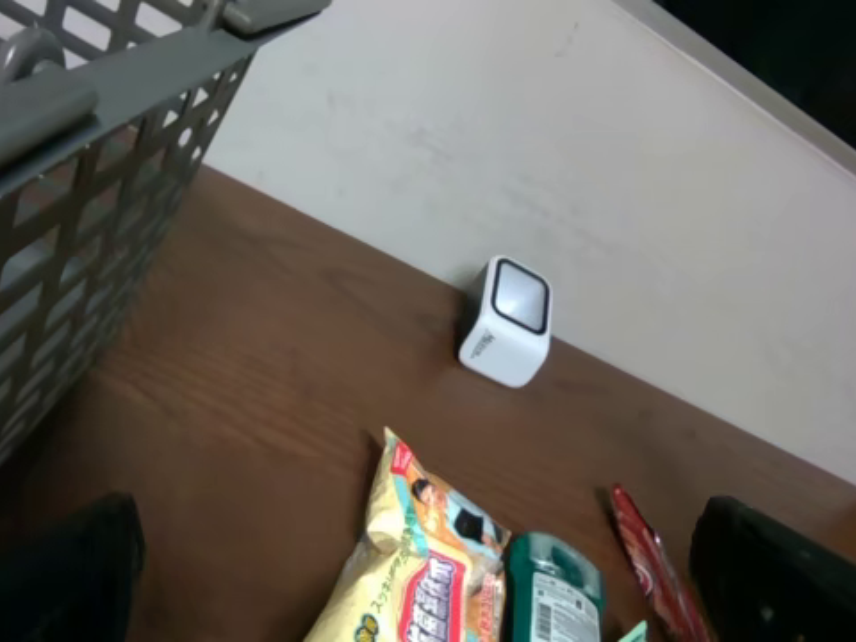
Where do I need to move, side to side and up and down, to be pointing at the yellow wipes pack (cm)? Right by 0.4 centimetres, down by 22.1 centimetres.
